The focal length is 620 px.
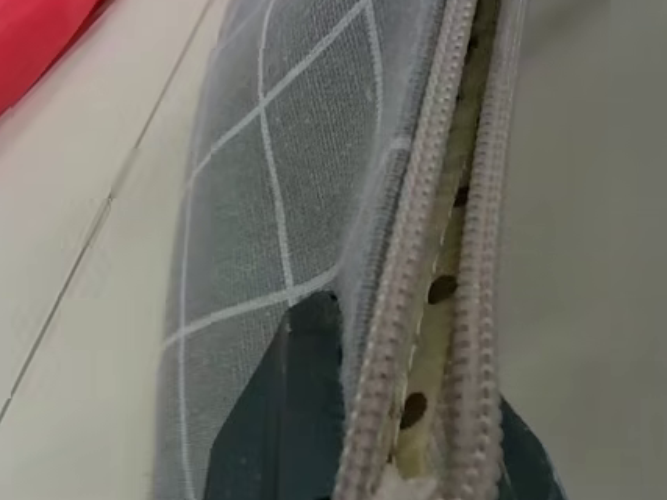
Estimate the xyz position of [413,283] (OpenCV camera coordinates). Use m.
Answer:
(0.008, 0.004, 0.066)

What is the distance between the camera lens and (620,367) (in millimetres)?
107

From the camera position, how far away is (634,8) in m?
0.145

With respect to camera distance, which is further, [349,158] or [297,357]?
[349,158]

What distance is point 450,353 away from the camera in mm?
64

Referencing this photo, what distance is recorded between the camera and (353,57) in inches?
4.42

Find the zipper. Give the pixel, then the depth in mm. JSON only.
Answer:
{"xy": [445, 242], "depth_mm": 69}

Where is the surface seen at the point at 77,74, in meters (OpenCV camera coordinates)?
(-0.164, -0.112, 0.393)

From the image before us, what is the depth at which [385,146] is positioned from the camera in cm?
8.2

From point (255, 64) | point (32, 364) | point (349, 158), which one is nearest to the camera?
point (349, 158)

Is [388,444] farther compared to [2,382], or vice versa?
[2,382]

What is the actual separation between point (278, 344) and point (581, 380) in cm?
6.3

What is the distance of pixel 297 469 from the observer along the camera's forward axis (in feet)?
0.193

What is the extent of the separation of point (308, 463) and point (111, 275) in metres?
0.197

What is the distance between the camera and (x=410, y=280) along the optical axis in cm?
6.6

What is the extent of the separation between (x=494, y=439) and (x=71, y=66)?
1.364ft

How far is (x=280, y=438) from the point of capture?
61 millimetres
